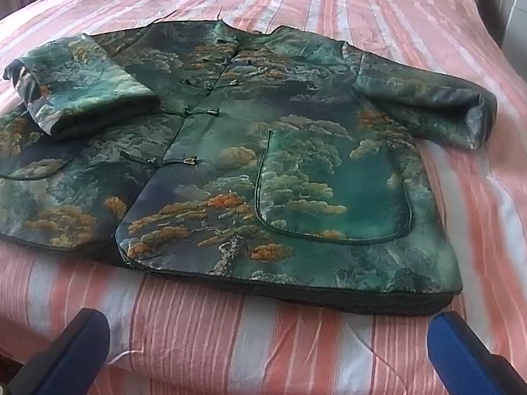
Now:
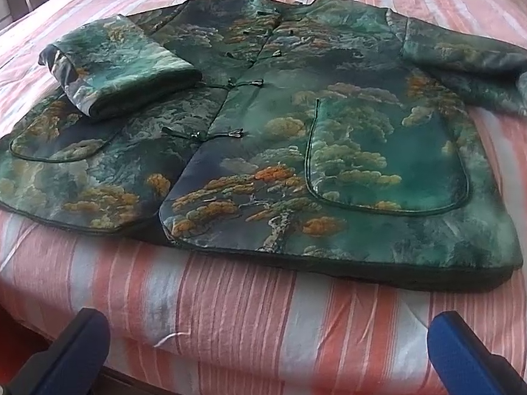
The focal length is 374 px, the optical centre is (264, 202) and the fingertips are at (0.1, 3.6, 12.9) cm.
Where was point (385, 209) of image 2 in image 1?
[330, 238]
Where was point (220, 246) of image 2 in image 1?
[173, 269]
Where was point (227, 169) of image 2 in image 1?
[180, 195]
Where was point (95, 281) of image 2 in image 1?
[52, 298]
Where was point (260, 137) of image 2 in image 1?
[213, 165]
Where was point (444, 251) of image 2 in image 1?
[385, 278]
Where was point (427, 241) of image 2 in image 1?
[369, 268]
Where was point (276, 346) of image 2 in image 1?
[225, 365]
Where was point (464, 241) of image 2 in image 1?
[405, 268]
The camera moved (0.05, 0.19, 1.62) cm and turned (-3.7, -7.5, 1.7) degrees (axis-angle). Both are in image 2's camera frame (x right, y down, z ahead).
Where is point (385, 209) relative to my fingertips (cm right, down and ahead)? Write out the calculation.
In image 1: (330, 238)
Lens distortion: small
Corrected for the turn = (330, 238) rotated by (3.7, 7.5, -1.7) degrees = (382, 212)
Parallax in x = 382 - 385 = -3 px, too small to triangulate
Depth: about 27.8 cm
Right of the camera: about 9.3 cm
Down from the camera: about 0.6 cm
From the fingertips = (right, down, depth) - fingertips = (9.3, 0.6, 27.8) - (0.1, 3.6, 12.9) = (9.2, -3.0, 14.9) cm
Between the fingers? no
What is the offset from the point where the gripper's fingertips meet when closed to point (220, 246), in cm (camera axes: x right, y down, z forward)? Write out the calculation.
In image 1: (173, 269)
Lens distortion: small
Corrected for the turn = (173, 269) rotated by (3.7, 7.5, -1.7) degrees = (226, 245)
Parallax in x = 226 - 220 = 6 px, too small to triangulate
Depth: about 25.9 cm
Right of the camera = (x - centre x) * depth / focal length = (220 - 264) * 25.9 / 374 = -3.0 cm
Down from the camera = (y - centre y) * depth / focal length = (246 - 202) * 25.9 / 374 = 3.0 cm
From the fingertips = (right, down, depth) - fingertips = (-3.0, 3.0, 25.9) - (0.1, 3.6, 12.9) = (-3.1, -0.6, 13.0) cm
Between the fingers? no
